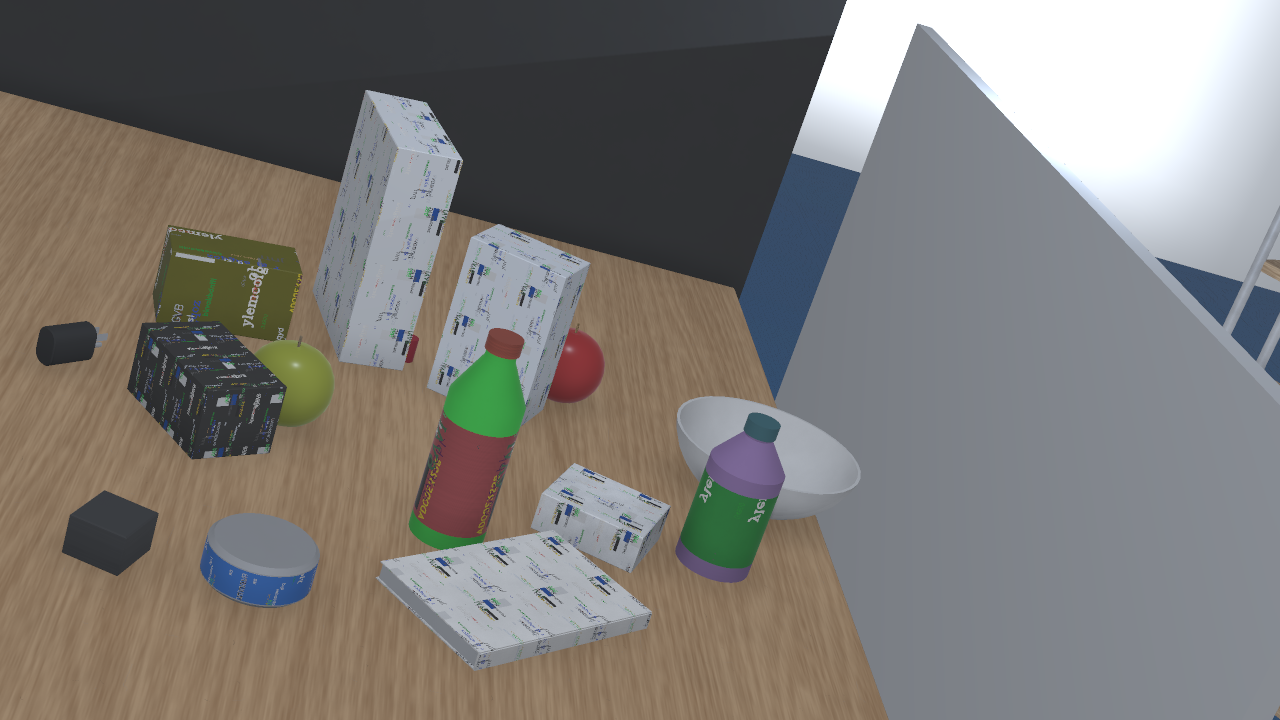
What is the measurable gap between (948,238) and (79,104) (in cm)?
104.7

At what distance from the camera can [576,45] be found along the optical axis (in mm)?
2205

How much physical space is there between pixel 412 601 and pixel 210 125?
3.251 ft

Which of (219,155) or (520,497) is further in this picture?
(219,155)

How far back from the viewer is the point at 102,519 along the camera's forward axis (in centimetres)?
132.4

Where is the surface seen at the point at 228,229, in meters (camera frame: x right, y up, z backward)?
(-0.453, 0.144, -1.997)

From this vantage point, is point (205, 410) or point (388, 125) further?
point (388, 125)

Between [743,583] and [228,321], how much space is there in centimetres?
55.8

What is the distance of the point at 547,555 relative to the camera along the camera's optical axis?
4.989 feet

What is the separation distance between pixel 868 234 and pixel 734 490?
734 millimetres

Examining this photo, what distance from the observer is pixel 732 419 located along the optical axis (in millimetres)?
1846

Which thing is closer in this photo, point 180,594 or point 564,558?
point 180,594

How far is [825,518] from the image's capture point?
6.950ft

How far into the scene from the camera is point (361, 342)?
1.774 metres

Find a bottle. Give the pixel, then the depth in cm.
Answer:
(471, 448), 147.1 cm

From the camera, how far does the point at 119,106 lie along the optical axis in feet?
7.179

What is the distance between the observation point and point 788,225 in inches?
216.29

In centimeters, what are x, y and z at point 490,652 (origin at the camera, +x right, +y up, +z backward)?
(-11.2, -21.9, -136.1)
